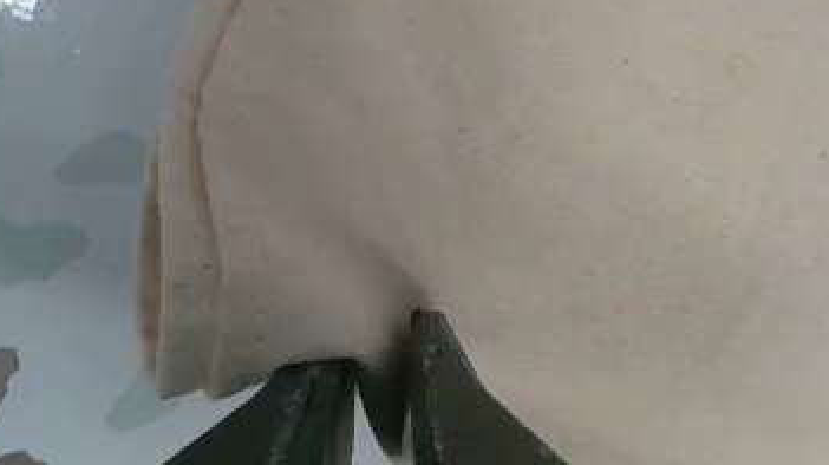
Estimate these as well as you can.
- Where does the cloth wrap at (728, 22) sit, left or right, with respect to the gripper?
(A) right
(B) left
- A
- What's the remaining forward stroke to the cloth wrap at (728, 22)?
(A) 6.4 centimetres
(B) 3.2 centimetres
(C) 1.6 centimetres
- B
